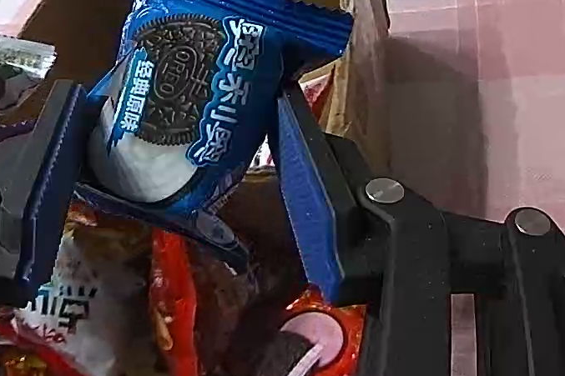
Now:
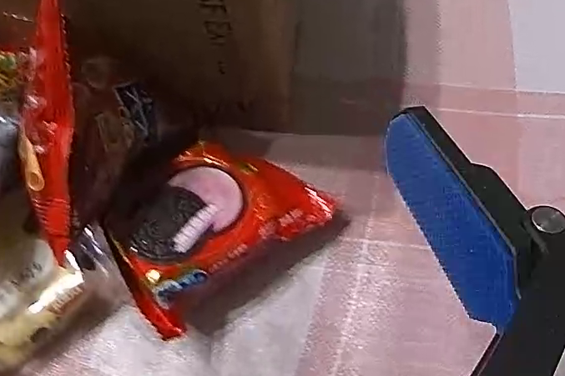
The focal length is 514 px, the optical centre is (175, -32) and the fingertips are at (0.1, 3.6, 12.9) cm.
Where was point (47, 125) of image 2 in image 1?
[174, 301]
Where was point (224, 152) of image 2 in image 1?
[327, 298]
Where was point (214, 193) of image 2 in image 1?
[319, 334]
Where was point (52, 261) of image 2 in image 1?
out of view
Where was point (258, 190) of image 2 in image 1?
[357, 328]
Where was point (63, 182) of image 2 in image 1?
[190, 345]
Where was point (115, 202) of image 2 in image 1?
[233, 347]
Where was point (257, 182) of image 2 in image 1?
[356, 320]
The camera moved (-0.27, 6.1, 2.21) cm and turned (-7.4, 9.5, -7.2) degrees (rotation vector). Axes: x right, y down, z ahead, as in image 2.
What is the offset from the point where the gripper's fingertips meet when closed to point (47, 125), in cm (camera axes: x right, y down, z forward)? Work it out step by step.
Match in image 1: (174, 301)
Lens distortion: too large to triangulate
Depth ≈ 19.0 cm
Right of the camera ≈ -5.0 cm
Down from the camera ≈ 6.1 cm
From the fingertips = (right, down, depth) − fingertips = (-5.0, 6.1, 19.0) − (0.1, 3.6, 12.9) = (-5.1, 2.5, 6.1) cm
Would closing now pinch that exact spot? no
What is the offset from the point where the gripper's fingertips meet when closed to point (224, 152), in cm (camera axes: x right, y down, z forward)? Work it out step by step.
Match in image 1: (327, 298)
Lens distortion: too large to triangulate
Depth ≈ 22.6 cm
Right of the camera ≈ 2.2 cm
Down from the camera ≈ 8.5 cm
From the fingertips = (right, down, depth) − fingertips = (2.2, 8.5, 22.6) − (0.1, 3.6, 12.9) = (2.1, 4.9, 9.7) cm
Would closing now pinch that exact spot? no
